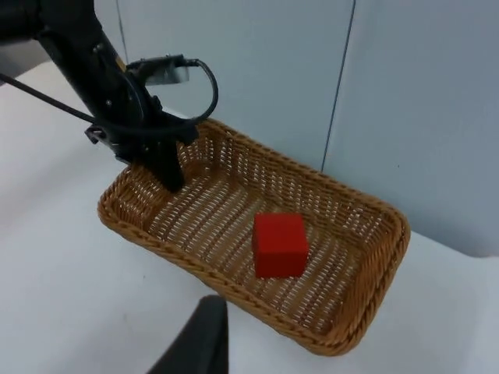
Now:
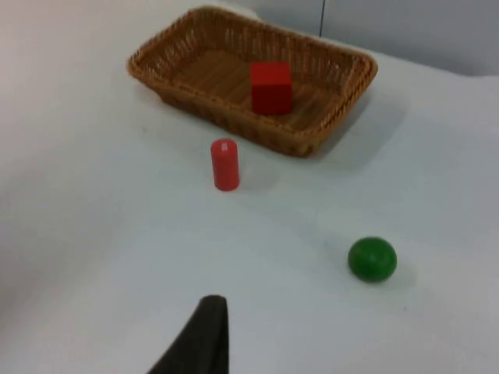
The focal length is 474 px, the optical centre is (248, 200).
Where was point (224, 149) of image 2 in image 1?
out of view
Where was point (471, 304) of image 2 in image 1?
out of view
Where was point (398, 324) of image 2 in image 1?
out of view
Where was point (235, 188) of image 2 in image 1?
out of view
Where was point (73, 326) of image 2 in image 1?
out of view
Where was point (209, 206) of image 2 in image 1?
out of view
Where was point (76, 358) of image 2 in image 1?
out of view
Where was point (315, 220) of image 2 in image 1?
out of view
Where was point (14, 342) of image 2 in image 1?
out of view
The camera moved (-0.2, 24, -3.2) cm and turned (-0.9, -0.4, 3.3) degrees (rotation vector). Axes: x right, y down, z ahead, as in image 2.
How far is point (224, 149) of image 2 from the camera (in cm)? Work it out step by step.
In image 1: out of view, so can't triangulate
Depth: about 50.5 cm
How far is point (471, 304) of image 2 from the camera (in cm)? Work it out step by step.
In image 1: out of view, so can't triangulate
Depth: about 44.3 cm
